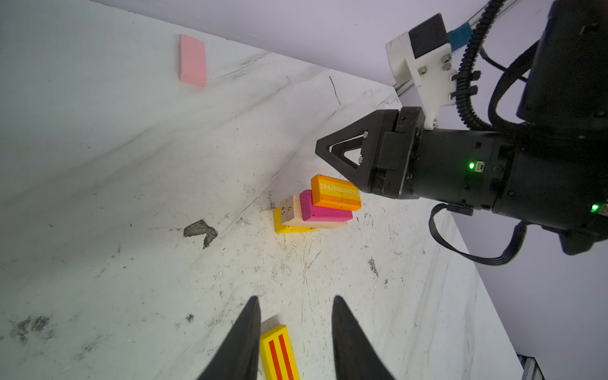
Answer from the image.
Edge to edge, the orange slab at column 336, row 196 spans 1.2 inches.
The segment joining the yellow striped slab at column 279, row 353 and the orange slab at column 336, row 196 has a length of 6.1 inches.
